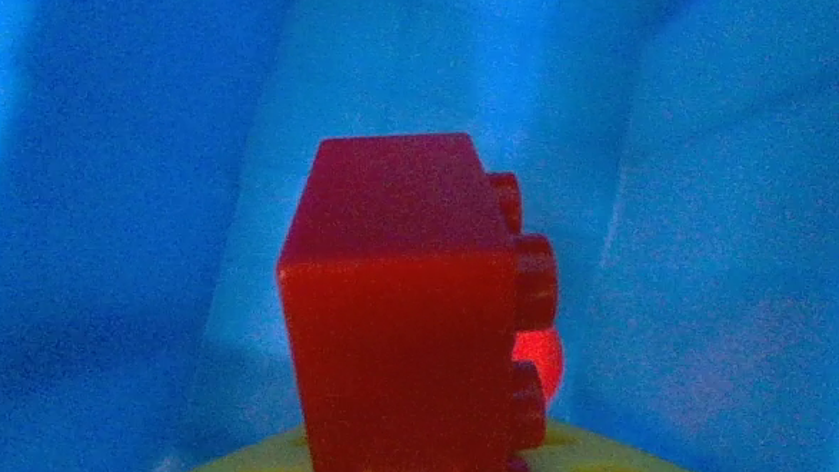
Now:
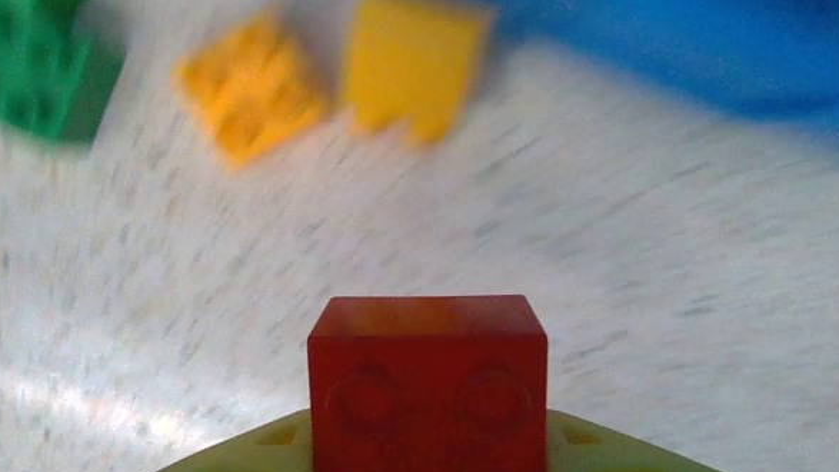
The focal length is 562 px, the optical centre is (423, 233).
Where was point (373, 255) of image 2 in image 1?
out of view
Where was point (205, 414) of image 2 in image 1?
out of view
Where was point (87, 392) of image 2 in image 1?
out of view
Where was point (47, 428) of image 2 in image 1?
out of view
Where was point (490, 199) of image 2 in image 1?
out of view
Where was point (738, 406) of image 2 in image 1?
out of view
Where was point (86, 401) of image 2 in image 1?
out of view
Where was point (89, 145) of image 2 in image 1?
out of view
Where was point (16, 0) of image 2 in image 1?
out of view
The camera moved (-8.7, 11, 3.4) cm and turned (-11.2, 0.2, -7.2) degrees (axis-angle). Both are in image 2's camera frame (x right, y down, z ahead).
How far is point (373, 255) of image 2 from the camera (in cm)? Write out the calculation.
In image 1: out of view, so can't triangulate
Depth ~ 17.4 cm
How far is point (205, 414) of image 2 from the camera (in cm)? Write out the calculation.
In image 1: out of view, so can't triangulate
Depth ~ 17.9 cm
